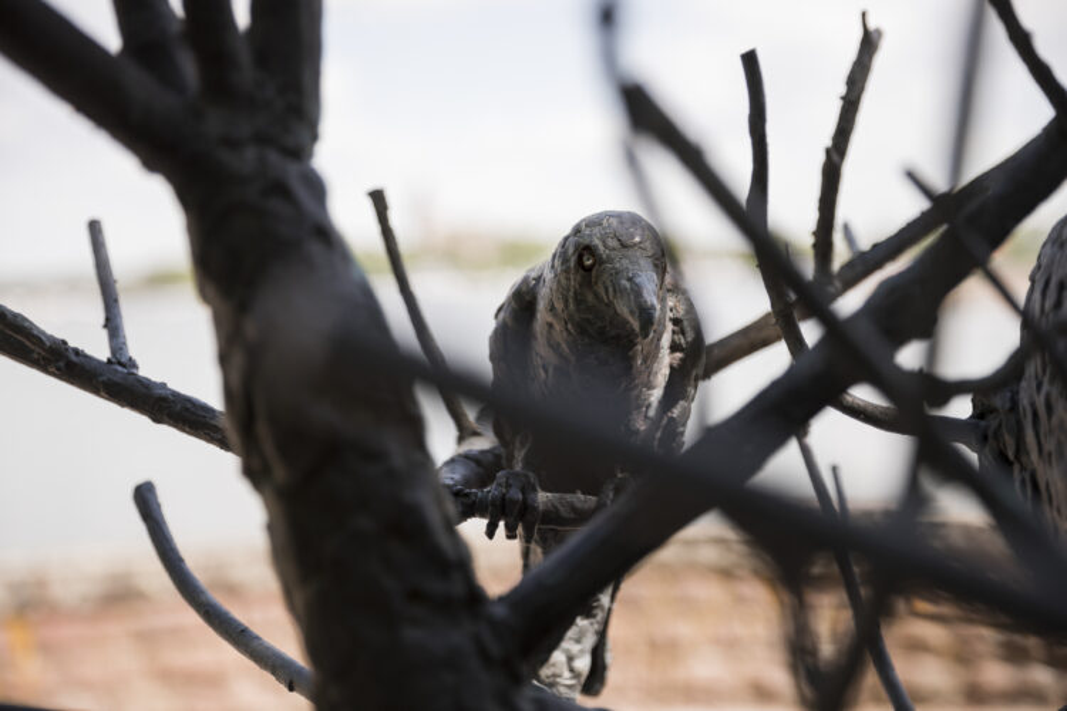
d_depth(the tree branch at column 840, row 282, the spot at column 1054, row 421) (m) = 0.35
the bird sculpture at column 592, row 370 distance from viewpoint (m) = 1.21
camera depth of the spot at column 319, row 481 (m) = 0.74
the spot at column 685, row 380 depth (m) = 1.29
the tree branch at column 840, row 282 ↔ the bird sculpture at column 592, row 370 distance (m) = 0.22
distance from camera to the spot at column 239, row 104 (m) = 0.75
